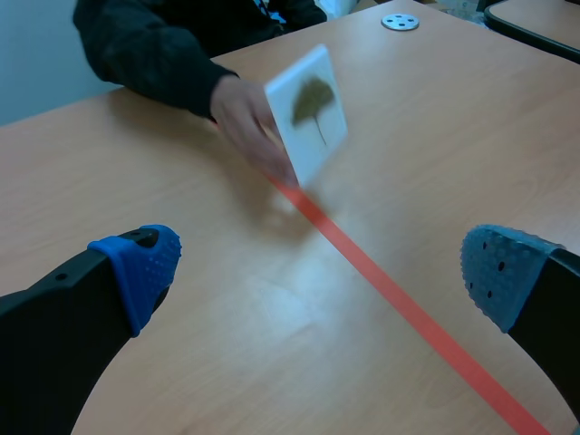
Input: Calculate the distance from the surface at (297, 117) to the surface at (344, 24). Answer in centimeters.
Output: Approx. 43.5 cm
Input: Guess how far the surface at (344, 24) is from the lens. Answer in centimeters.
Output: Approx. 64.1 cm
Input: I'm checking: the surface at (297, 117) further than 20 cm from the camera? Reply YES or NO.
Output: YES
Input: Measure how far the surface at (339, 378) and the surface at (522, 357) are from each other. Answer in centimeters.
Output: Approx. 15.5 cm
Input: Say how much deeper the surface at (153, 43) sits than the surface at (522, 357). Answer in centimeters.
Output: Approx. 12.9 cm
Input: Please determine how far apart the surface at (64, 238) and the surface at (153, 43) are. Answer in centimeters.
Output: Approx. 24.8 cm
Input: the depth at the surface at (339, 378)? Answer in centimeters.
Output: Approx. 28.6 cm
